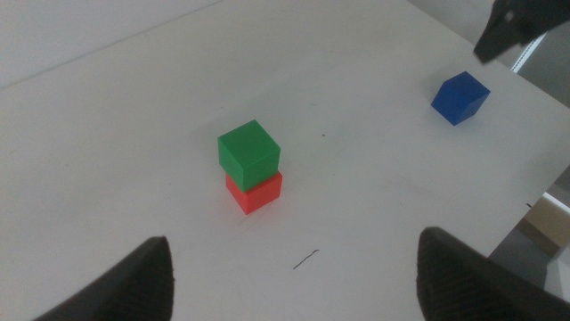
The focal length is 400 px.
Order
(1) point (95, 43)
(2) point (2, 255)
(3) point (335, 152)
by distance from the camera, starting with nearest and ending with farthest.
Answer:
(2) point (2, 255), (3) point (335, 152), (1) point (95, 43)

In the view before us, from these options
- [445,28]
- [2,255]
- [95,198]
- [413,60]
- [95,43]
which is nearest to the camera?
[2,255]

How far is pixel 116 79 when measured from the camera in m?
0.64

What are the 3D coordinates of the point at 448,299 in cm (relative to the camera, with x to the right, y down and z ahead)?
(4.1, 3.4, 10.1)

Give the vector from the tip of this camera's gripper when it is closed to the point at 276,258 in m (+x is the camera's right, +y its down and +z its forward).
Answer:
(-0.014, 0.085, 0.362)

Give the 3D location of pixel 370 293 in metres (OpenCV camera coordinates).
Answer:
(0.097, 0.152, 0.462)

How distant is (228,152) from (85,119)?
0.27m

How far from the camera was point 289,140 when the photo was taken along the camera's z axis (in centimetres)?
60.1

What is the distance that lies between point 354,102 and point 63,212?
1.458ft

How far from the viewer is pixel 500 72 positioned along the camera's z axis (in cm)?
71.7

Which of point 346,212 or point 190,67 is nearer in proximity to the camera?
point 346,212

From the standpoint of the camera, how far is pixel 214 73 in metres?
0.68

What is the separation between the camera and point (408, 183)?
0.56 meters

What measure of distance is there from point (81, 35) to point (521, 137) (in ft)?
2.26

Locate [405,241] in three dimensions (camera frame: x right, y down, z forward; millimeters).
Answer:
(151, 100, 504)

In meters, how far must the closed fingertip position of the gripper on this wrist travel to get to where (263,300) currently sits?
0.35

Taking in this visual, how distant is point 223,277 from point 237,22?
502mm

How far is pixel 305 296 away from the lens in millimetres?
456

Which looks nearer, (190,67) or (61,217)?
(61,217)

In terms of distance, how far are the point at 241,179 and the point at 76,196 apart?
0.22 meters

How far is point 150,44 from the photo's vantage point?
27.62 inches

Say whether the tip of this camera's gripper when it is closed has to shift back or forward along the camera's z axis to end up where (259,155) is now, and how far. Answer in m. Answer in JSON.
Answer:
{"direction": "forward", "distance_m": 0.322}

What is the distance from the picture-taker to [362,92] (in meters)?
0.67

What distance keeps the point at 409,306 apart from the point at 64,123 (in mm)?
516

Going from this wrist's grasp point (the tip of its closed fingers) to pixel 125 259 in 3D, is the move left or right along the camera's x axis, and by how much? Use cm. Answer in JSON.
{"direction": "left", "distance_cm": 4.4}

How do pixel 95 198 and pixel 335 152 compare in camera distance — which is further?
pixel 335 152

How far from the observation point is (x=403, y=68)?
706 mm
